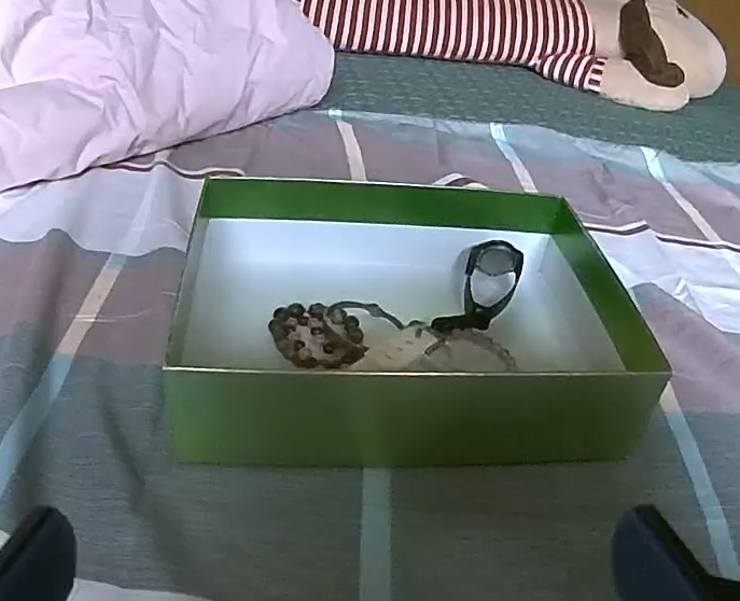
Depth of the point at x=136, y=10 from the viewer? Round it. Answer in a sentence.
The picture puts the point at x=136, y=10 at a depth of 63 centimetres.
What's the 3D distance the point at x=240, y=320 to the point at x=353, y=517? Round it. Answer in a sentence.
The 3D distance between the point at x=240, y=320 and the point at x=353, y=517 comes to 17 centimetres.
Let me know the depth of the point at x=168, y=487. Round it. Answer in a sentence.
The point at x=168, y=487 sits 33 centimetres from the camera.
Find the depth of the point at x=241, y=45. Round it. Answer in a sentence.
From where the picture was taken, the point at x=241, y=45 is about 67 centimetres away.
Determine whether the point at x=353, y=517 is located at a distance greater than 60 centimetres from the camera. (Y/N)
N
